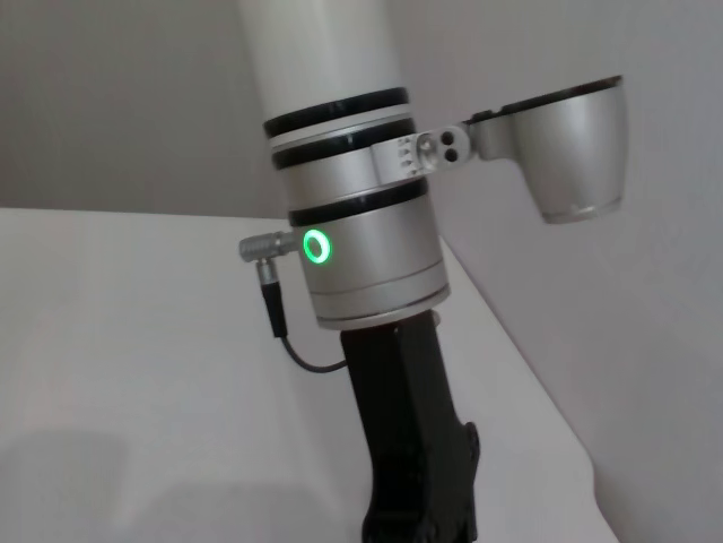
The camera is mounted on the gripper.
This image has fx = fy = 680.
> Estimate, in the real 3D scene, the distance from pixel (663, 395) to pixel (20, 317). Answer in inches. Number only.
20
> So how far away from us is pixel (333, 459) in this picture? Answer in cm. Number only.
52
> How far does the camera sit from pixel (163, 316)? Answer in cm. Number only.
62
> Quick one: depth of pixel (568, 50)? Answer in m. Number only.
0.60
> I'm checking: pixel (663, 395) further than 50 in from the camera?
No.
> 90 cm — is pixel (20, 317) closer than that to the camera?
Yes.
